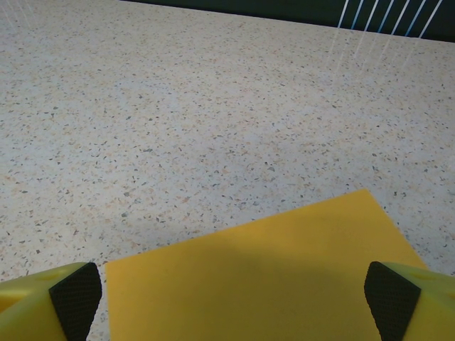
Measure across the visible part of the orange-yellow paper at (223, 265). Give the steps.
Real size ≈ 19.8 cm
Opposite edges: (106, 265), (424, 265)
Size in pixels = 424 − 106 = 318 px
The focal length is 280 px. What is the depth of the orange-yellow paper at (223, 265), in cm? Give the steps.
Depth = focal length × real size / size in pixels = 280 × 19.8 / 318 = 17.4 cm
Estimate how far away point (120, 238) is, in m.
0.18
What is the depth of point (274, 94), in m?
0.28
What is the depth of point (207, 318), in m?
0.15
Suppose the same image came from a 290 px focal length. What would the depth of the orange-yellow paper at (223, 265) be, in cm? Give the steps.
Depth = focal length × real size / size in pixels = 290 × 19.8 / 318 = 18.1 cm
